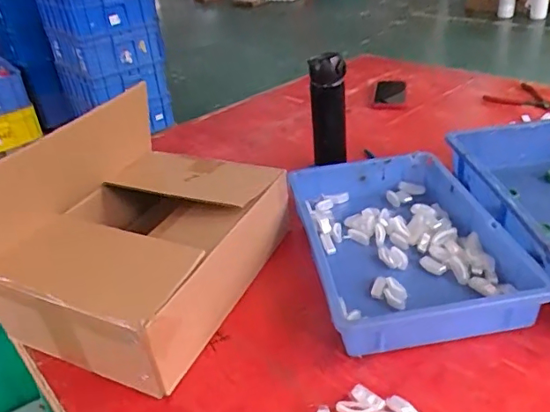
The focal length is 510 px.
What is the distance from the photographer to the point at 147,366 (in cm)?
53.5

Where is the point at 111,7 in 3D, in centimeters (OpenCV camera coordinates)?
(-78.1, -94.9, 243.5)

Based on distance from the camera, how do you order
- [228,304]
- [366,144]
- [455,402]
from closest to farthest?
1. [455,402]
2. [228,304]
3. [366,144]

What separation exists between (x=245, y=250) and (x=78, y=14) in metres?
2.023

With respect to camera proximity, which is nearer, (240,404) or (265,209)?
(240,404)

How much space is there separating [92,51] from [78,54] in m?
0.070

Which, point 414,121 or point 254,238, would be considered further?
point 414,121

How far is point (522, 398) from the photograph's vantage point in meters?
0.512

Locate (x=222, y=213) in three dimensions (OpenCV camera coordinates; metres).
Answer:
(-0.068, 0.010, 0.666)

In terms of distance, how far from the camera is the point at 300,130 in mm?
1124

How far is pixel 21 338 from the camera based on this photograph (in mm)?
622

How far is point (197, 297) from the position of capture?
0.576 m

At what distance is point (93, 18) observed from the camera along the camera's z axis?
2.249 meters

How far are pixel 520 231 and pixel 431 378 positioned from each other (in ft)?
0.909

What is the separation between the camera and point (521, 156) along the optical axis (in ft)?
2.932

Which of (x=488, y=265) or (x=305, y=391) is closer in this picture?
(x=305, y=391)

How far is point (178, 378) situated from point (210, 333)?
0.233 feet

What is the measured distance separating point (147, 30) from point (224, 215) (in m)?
2.152

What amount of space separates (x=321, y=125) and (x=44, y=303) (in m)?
0.549

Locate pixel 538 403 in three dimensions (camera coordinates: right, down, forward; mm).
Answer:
(260, 195, 506)

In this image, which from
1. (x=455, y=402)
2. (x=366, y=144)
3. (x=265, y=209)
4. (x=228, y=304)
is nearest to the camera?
(x=455, y=402)

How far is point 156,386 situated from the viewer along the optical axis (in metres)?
0.549

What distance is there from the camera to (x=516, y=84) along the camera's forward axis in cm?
121.3
